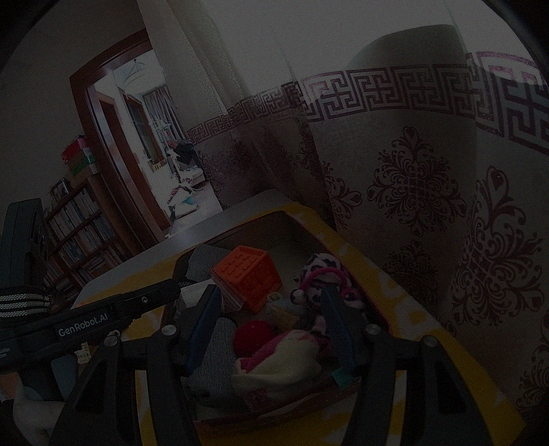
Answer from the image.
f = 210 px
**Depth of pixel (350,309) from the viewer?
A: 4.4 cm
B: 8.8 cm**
B

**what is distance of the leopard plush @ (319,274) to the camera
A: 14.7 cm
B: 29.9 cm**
A

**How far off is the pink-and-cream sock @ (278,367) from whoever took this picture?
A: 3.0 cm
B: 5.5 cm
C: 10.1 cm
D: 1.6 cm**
C

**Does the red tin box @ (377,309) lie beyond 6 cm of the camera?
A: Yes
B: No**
A

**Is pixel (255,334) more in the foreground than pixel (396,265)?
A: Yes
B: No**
A

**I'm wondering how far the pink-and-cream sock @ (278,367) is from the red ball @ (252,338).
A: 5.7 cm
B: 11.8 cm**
A

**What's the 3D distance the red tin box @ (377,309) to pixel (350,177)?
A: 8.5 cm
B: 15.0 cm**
B

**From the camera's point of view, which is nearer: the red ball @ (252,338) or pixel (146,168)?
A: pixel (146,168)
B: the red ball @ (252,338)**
B

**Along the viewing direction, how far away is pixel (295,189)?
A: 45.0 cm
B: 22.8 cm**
A

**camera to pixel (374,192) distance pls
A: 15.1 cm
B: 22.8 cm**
B

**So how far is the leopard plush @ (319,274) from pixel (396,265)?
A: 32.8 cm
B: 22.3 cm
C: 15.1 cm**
B

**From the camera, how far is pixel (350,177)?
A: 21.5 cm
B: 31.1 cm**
A

